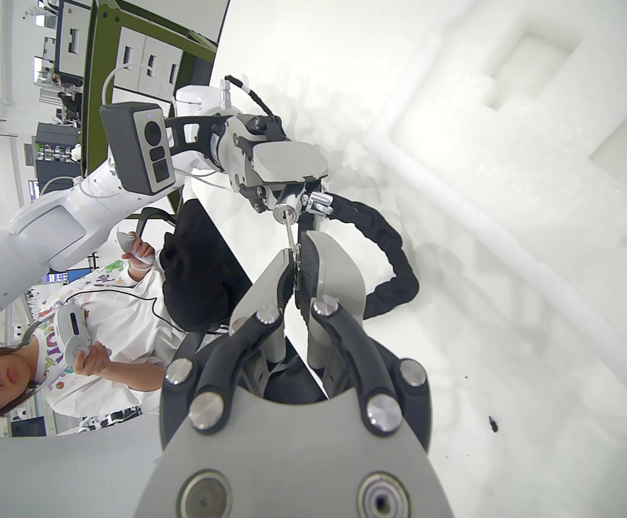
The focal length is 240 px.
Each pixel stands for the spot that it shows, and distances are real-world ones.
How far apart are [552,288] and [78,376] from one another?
952 millimetres

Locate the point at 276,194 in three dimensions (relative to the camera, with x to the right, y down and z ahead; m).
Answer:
(-0.024, -0.050, 0.202)

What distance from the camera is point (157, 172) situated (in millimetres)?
193

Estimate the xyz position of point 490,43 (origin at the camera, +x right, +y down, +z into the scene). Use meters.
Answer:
(0.127, -0.141, 0.139)

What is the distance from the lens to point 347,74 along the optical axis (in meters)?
0.253

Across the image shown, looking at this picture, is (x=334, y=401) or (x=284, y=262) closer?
(x=334, y=401)

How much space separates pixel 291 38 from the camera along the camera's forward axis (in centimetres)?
30.3

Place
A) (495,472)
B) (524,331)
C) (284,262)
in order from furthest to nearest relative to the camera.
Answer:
(495,472) > (524,331) > (284,262)

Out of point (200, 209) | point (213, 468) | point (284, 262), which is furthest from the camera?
point (200, 209)

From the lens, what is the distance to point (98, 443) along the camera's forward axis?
0.966ft

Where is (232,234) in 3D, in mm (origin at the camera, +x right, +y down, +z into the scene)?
(-146, -37, 479)

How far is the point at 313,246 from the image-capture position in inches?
4.31

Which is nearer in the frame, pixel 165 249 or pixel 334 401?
pixel 334 401

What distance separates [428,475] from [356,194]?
0.825ft

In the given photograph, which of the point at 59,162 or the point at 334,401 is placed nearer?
the point at 334,401

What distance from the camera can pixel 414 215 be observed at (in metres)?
0.226

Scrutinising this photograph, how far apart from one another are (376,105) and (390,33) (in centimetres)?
6.7

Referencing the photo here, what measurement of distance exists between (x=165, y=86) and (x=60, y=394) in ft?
6.369

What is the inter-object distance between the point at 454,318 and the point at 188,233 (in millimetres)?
558

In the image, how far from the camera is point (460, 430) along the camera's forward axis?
0.717 feet

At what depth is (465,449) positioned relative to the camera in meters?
0.216

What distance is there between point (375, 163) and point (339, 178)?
5.0 cm

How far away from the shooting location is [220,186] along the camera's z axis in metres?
0.486
